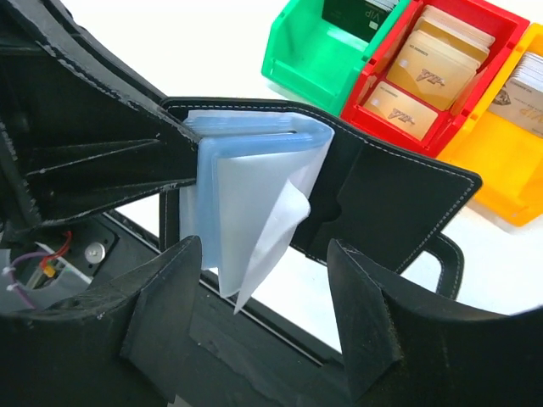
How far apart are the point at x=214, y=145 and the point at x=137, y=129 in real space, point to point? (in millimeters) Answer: 31 mm
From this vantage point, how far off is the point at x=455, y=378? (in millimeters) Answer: 55 mm
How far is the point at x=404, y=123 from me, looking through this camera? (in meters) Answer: 0.426 m
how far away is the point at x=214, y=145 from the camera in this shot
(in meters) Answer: 0.141 m
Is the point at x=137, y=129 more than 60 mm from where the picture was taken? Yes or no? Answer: yes
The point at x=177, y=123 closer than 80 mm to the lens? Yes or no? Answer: no
